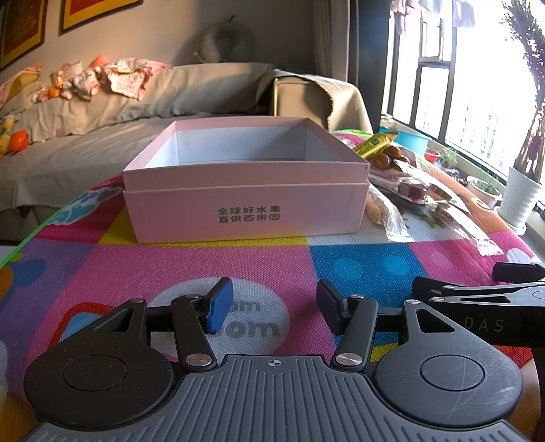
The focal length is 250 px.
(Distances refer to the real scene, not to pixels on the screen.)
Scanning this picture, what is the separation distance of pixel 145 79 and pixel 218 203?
1.307m

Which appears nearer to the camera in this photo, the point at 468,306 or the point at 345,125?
the point at 468,306

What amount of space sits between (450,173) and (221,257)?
2425 mm

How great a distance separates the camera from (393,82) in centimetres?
303.3

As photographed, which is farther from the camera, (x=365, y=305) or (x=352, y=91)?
(x=352, y=91)

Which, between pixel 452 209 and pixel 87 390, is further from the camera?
pixel 452 209

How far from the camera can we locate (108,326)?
7.1 centimetres

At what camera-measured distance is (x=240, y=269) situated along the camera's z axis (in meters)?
0.184

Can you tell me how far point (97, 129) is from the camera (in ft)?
3.442

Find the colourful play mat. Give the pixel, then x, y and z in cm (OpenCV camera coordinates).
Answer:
(170, 262), at (-7.9, 2.9, 18.6)

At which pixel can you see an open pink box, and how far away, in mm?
[245, 204], 207 mm

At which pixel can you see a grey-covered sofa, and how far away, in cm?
(102, 136), 86.2 cm

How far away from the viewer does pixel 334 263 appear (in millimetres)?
194

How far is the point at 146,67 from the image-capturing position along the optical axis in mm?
1034

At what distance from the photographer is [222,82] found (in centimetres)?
112.1

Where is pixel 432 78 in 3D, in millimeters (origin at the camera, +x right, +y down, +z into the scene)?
(1974, -1812, 2318)

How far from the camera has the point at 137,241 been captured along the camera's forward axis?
20.2 cm

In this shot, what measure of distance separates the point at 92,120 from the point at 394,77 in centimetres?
372.6

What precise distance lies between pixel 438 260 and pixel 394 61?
3.900 m

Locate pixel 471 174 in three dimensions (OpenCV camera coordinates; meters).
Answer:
(1.894, -0.484, 1.864)
